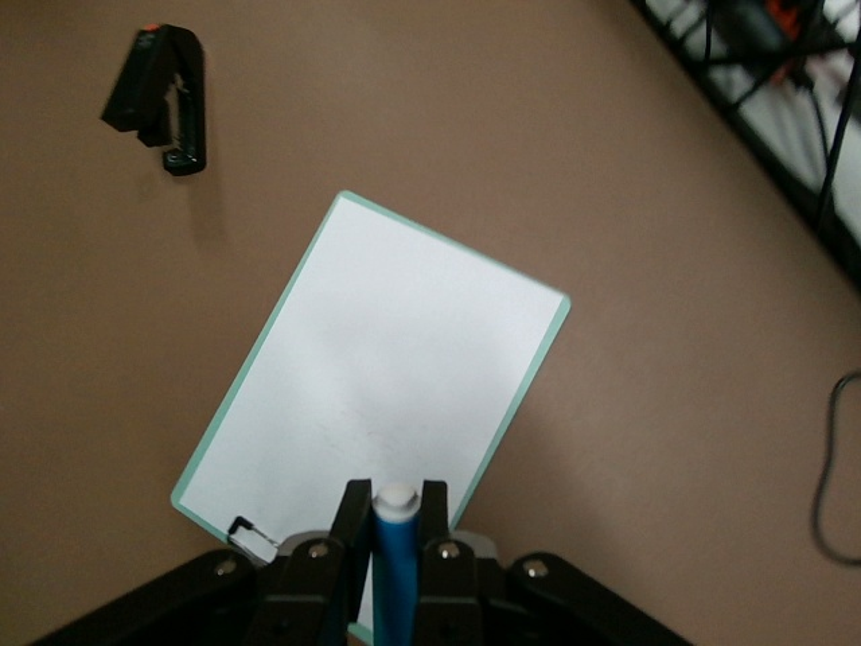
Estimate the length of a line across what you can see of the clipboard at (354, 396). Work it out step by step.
Physical span ≈ 22.2 cm
Opposite edges: (255, 344), (486, 467)
Span in the image = √((486 - 255)² + (467 - 344)²) = 262 px
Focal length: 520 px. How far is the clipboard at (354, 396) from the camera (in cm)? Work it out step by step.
Depth = focal length · physical span / span in the image = 520 · 22.2 / 262 = 44.1 cm
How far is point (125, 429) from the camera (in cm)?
46.2
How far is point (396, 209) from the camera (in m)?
0.448
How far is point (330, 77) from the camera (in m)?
0.479
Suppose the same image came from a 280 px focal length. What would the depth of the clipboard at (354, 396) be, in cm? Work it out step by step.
Depth = focal length · physical span / span in the image = 280 · 22.2 / 262 = 23.7 cm
